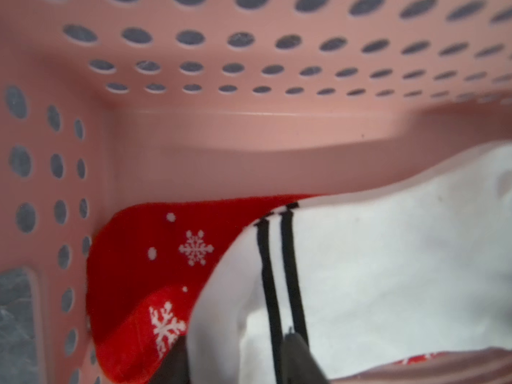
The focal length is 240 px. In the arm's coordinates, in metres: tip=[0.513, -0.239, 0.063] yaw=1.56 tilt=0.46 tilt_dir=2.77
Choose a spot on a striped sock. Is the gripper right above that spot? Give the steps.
Striped sock: pixel (390, 283)
Going straight down, the gripper lands at: (221, 308)
Error right in the image ≈ 0.085 m
Error up in the image ≈ 0.015 m
Image right, in the arm's axes = (cos(yaw), sin(yaw)) = (cos(1.56), sin(1.56)) = (0.011, 1.000)
Image up, in the arm's axes = (-sin(yaw), cos(yaw)) = (-1.000, 0.011)
Move = error right × image right + error up × image up = 0.085 × (0.011, 1.000) + 0.015 × (-1.000, 0.011) = (-0.014, 0.085) m
Target = tip + move = (0.513, -0.239) + (-0.014, 0.085) = (0.499, -0.154) m
Length of the move = √((-0.014)² + 0.085²) = 0.086 m
Lined up (within 0.02 m)? 0.086 ≥ 0.02, so no
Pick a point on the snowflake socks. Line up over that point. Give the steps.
Snowflake socks: pixel (145, 253)
Going straight down, the gripper lands at: (221, 308)
Error right in the image ≈ -0.035 m
Error up in the image ≈ 0.033 m
Image right, in the arm's axes = (cos(yaw), sin(yaw)) = (cos(1.56), sin(1.56)) = (0.011, 1.000)
Image up, in the arm's axes = (-sin(yaw), cos(yaw)) = (-1.000, 0.011)
Move = error right × image right + error up × image up = -0.035 × (0.011, 1.000) + 0.033 × (-1.000, 0.011) = (-0.033, -0.035) m
Target = tip + move = (0.513, -0.239) + (-0.033, -0.035) = (0.480, -0.274) m
Length of the move = √((-0.033)² + (-0.035)²) = 0.048 m
Lined up before moving (within 0.02 m)? 0.048 ≥ 0.02, so no
